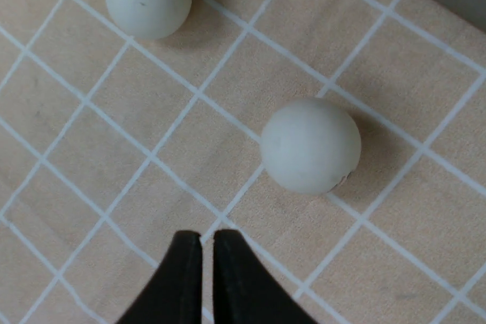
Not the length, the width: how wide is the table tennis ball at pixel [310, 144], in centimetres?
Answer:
Somewhere near 3.7 cm.
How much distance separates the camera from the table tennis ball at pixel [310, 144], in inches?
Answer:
The depth is 7.2 in.
